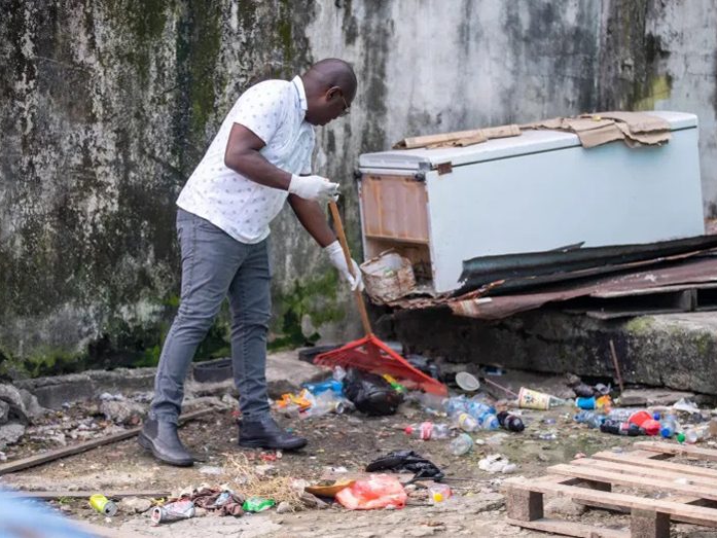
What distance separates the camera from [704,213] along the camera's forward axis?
30.0 feet

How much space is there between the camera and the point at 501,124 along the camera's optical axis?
325 inches

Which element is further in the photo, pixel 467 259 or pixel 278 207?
pixel 467 259

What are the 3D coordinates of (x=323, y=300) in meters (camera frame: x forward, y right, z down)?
(7.67, -0.21, 0.19)

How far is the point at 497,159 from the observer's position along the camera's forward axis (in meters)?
7.34

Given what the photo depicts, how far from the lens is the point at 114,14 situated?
663 cm

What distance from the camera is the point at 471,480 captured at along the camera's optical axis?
562 cm

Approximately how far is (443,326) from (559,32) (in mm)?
2167

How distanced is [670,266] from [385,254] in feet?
5.60

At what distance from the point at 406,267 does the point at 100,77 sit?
80.7 inches

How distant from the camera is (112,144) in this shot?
6.70 metres

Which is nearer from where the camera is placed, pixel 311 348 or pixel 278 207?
pixel 278 207

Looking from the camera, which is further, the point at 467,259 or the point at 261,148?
the point at 467,259

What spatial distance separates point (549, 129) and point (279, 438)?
2.93 meters

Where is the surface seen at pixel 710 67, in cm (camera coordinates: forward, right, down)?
(929, 255, -146)

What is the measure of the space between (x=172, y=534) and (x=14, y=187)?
90.6 inches

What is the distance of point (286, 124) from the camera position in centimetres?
577

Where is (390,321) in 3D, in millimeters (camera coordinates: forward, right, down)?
(8014, 199, 327)

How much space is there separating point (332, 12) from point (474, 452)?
282 cm

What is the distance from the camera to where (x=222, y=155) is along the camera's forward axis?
5.79 meters

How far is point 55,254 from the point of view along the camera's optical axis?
6.55 metres
